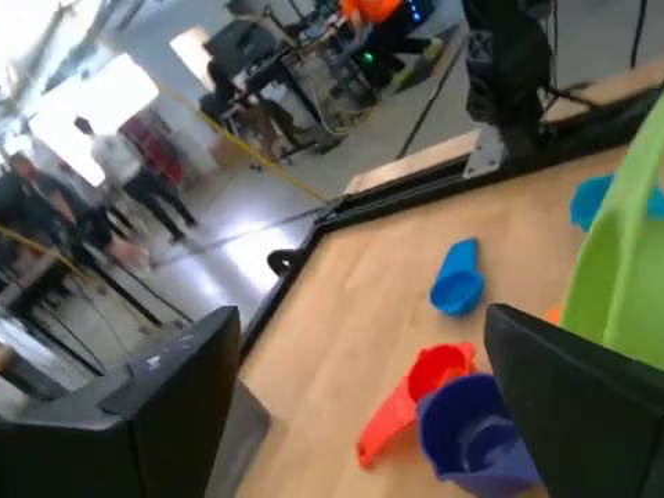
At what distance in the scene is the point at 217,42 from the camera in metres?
4.522

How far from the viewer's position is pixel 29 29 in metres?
4.457

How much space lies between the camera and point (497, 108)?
1.713ft

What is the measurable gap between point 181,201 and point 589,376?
5749mm

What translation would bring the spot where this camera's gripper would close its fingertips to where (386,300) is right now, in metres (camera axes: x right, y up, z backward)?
(0.059, -0.043, -0.439)

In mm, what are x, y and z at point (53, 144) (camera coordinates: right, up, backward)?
(-2919, 1094, -4582)

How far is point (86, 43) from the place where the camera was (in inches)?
187.10

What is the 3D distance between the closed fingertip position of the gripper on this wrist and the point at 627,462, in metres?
0.058

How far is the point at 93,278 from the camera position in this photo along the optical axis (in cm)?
306.8

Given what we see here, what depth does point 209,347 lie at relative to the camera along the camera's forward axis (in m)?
0.085

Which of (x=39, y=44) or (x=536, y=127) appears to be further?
(x=39, y=44)

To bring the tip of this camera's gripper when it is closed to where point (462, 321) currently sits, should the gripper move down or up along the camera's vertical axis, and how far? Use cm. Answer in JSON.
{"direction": "down", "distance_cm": 5.2}

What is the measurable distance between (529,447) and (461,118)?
342.2cm

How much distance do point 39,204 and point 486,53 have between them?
281.7 cm

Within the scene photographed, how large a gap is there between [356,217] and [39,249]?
8.427 feet

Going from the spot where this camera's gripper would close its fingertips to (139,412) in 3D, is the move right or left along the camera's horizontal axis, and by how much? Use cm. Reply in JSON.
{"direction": "left", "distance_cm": 3.4}

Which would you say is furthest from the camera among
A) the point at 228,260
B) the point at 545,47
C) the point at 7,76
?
the point at 7,76

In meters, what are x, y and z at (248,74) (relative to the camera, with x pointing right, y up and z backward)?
(-0.871, 1.816, -4.635)

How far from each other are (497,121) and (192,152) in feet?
17.810

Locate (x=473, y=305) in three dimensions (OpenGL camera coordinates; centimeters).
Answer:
(13.9, -5.5, -44.4)

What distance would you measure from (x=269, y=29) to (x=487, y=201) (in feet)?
15.487

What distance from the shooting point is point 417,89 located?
444.1 cm

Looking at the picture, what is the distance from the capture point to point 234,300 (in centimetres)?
323.4

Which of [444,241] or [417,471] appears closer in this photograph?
[417,471]

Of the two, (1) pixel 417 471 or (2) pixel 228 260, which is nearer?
(1) pixel 417 471

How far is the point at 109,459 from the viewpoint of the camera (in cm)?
5.4

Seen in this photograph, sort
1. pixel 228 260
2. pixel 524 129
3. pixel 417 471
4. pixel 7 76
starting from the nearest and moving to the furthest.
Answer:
pixel 417 471 → pixel 524 129 → pixel 228 260 → pixel 7 76
